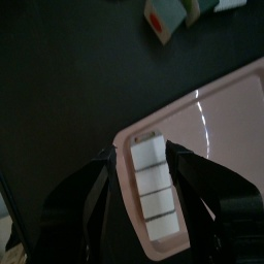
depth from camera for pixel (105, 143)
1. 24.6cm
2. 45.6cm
1. 24.6cm
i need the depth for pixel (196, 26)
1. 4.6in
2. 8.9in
2. 8.9in
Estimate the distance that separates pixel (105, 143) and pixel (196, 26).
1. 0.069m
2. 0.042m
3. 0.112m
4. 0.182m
4. 0.182m
